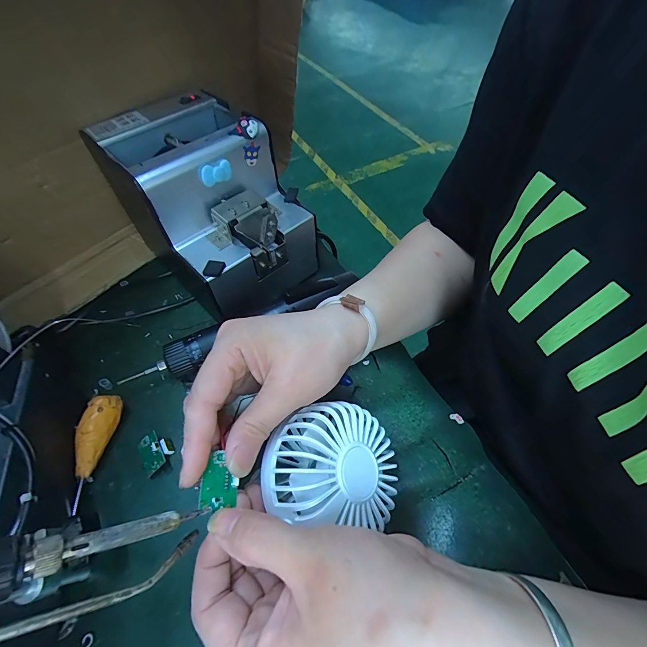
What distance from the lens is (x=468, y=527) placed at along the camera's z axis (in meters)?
0.234

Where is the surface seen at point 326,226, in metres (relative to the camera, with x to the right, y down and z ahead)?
(0.012, -0.461, 1.581)

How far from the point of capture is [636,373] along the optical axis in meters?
0.170

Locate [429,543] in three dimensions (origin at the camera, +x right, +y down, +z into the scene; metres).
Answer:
(0.074, 0.154, 0.233)

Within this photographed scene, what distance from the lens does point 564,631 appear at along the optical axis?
151 mm

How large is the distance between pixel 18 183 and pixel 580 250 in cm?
42.8

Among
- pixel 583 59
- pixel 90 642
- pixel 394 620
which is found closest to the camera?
pixel 394 620

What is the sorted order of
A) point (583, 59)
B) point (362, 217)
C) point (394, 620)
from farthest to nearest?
point (362, 217), point (583, 59), point (394, 620)

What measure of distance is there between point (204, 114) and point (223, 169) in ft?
0.324

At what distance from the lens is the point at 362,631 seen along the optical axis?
131mm

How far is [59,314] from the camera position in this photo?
0.353 m

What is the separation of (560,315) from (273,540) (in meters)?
0.195

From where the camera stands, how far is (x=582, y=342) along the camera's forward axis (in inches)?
7.34

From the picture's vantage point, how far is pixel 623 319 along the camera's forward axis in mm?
173

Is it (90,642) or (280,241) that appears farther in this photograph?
(280,241)

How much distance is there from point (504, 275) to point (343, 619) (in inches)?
8.19

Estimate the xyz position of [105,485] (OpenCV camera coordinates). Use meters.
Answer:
(-0.172, 0.128, 0.263)

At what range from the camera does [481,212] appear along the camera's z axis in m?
0.260

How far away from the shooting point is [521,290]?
21.0 centimetres

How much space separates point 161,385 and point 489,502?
291 millimetres

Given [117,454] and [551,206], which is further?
[117,454]

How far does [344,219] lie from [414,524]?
151.1 centimetres

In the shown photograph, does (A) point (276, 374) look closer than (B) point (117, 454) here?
Yes
